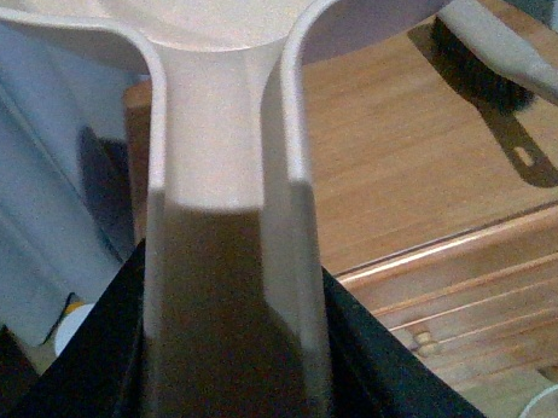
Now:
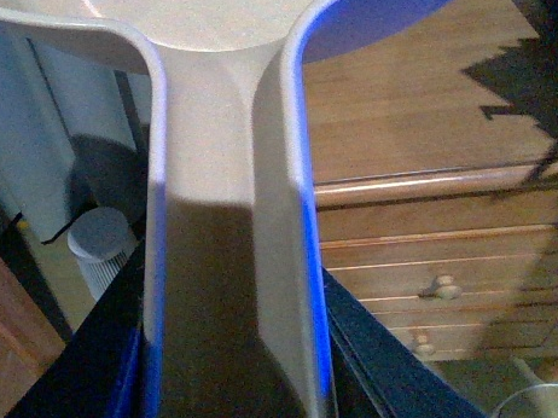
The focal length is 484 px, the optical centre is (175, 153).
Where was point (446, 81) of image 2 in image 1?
[374, 146]
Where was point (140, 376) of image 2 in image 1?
on the gripper
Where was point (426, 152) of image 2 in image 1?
[368, 237]
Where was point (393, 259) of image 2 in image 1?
hidden
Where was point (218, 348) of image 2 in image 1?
on the gripper
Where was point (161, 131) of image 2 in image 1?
moved
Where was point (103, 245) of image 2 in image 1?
hidden
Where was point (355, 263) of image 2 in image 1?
hidden
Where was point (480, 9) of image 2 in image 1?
[393, 52]
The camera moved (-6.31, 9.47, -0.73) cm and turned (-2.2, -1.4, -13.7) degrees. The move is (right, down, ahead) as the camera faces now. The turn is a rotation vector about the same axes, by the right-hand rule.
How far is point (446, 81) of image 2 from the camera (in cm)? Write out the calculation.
Same point in image 1: (374, 146)
Lens distortion: small
Without the rotation = (374, 146) rotated by (2.2, 1.4, 13.7) degrees = (386, 177)
Shift in y = 177 - 81 = 96 px
Pixels from centre = 177 - 153 = 24 px
Depth = (focal length · move down - pixels from centre · move ahead) / shift = (484 · 9.47 - 24 · (-0.73)) / 96 = (4583.48 - (-17.52)) / 96 = 4601 / 96 = 47.9 cm
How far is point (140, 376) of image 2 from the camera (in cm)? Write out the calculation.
Same point in image 1: it moves with the camera, so can't triangulate
Depth ≈ 6.9 cm
